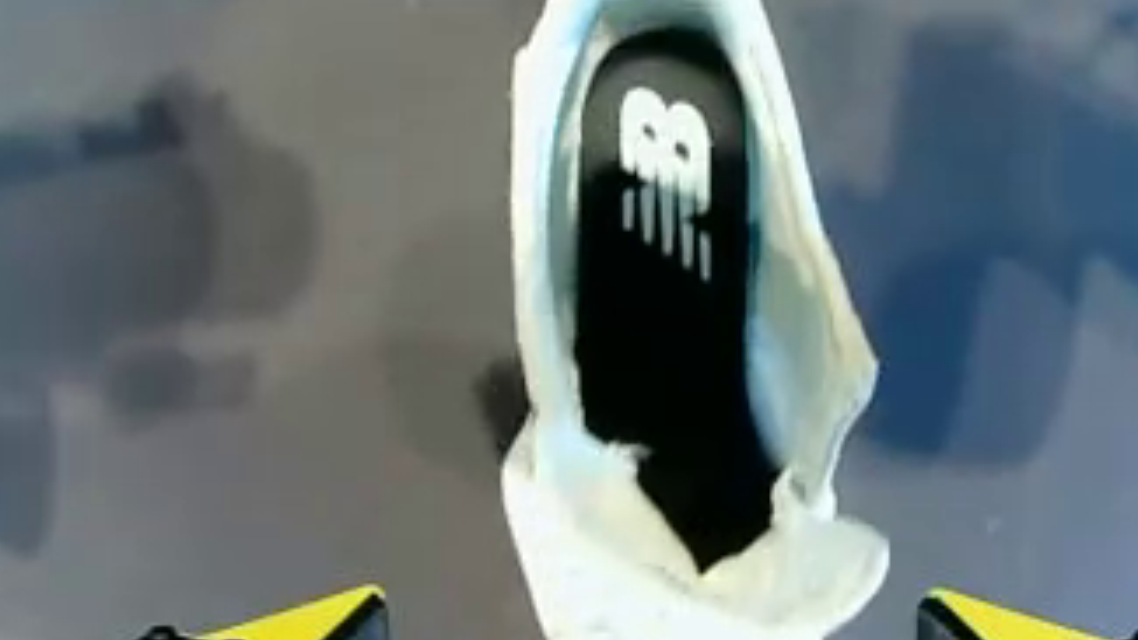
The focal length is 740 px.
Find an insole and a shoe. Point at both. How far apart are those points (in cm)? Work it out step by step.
Insole: pixel (667, 243), depth ~ 23.0 cm
Shoe: pixel (691, 340), depth ~ 23.4 cm
Gap in the image plane ~ 3.2 cm
Depth gap = 23.4 - 23.0 = 0.4 cm
Distance = sqrt(gap in the image plane**2 + depth gap**2) = sqrt(3.2**2 + 0.4**2) = 3.2 cm
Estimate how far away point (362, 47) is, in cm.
25.2
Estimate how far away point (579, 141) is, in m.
0.225
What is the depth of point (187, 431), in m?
0.260
